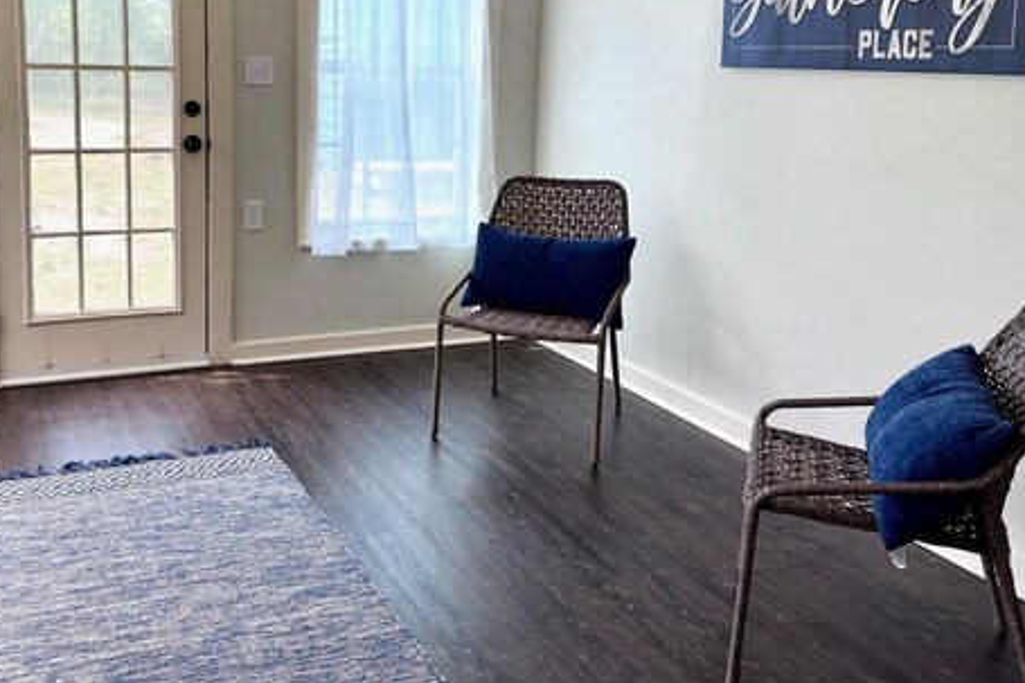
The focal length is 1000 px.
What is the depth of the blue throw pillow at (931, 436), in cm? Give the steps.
Opposite edges: (872, 502), (1016, 427)
Actual size ≈ 30.7 cm
Apparent size = √((1016 - 872)² + (502 - 427)²) = 162 px
Depth = focal length × actual size / apparent size = 1000 × 30.7 / 162 = 189.5 cm
